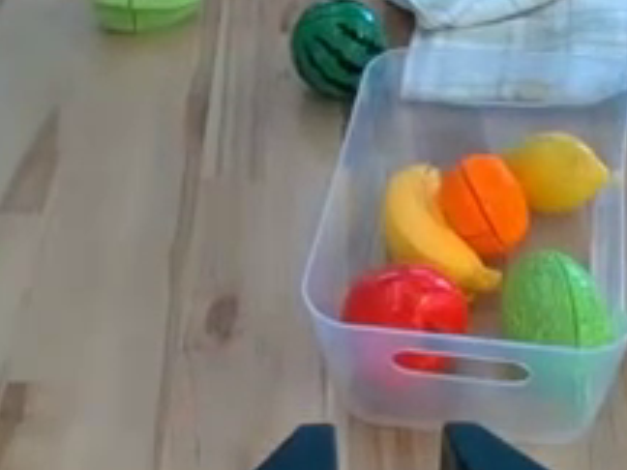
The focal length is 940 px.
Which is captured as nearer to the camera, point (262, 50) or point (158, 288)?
point (158, 288)

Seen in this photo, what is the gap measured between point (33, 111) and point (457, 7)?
0.292 m

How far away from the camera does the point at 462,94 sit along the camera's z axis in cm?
59.3

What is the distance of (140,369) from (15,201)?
0.541 feet

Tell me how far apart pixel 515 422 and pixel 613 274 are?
0.355 feet

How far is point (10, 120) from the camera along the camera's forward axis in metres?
0.634

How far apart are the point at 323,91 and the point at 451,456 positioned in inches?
20.58

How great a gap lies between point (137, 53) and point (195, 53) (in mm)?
43

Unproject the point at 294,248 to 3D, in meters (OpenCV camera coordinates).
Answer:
(-0.011, 0.008, 0.525)

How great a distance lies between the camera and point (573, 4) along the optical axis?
0.627 m

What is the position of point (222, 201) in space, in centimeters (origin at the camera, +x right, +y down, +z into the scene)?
(-5.4, -1.9, 55.8)

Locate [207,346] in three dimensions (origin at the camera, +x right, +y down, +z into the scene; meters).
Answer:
(-0.054, 0.058, 0.480)

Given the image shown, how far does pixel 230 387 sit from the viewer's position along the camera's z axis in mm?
461

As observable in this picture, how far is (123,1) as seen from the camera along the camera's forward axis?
0.671 metres

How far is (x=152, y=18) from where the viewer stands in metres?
0.679

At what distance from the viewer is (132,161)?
592 mm

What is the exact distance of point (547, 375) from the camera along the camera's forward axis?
0.382 metres

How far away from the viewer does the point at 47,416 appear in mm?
458

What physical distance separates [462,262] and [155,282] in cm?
16.9
